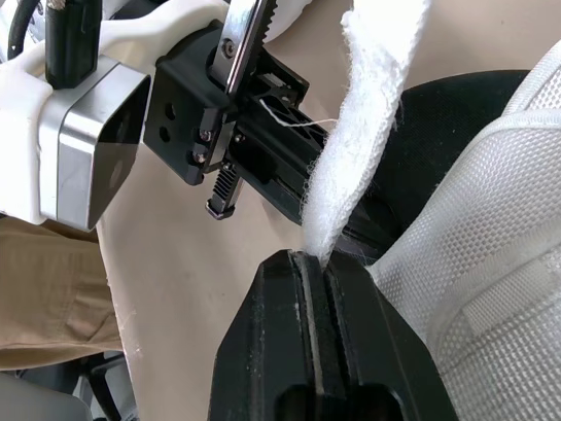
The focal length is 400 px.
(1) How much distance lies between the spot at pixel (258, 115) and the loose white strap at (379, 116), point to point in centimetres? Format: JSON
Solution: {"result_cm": 8.0}
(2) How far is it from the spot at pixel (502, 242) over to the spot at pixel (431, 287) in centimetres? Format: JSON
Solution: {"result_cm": 2.0}
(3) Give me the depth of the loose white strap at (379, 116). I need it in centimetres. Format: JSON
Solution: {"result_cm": 7.6}
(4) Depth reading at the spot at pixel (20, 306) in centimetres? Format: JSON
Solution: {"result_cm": 61.9}
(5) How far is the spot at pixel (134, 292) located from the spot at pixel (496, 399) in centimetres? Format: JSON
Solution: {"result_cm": 25.3}
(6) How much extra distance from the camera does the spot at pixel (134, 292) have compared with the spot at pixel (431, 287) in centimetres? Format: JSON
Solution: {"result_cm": 18.1}
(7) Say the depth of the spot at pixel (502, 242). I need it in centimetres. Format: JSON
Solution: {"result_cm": 9.4}
